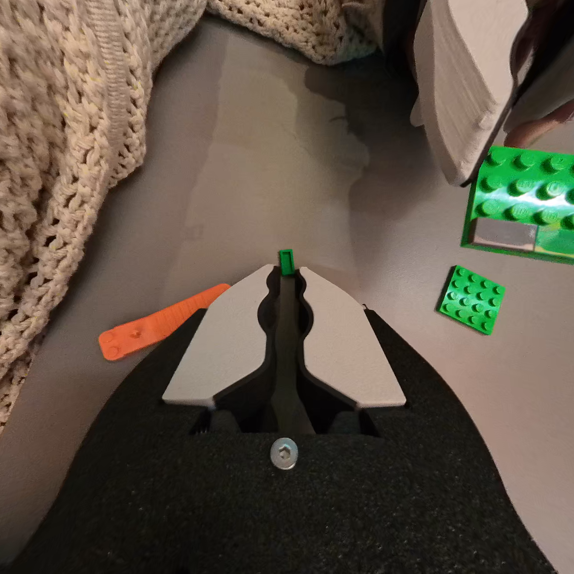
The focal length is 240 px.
(1) Depth reading at the surface at x=133, y=283? Tell me briefly.
Solution: I'd estimate 14.2 cm.
(2) In this picture, how far from the camera is the surface at x=170, y=78? Tell me briefly.
Solution: Close to 17.0 cm.
(3) What's the camera depth reading for the surface at x=565, y=396? Tell me briefly.
Solution: Looks like 14.0 cm.
(4) Assess if the surface at x=538, y=340 is at a larger distance from the camera than the surface at x=176, y=65. Answer yes or no.
Solution: no
(5) How far does the surface at x=565, y=396 sit from the surface at x=538, y=340? Tell me briefly.
Solution: About 3.3 cm.
(6) What's the depth to the surface at x=563, y=287? Tell me briefly.
Solution: 15.2 cm or so.
(7) How far into the scene is the surface at x=124, y=288, counting from the camera? Tell me briefly.
Solution: Depth: 14.2 cm.
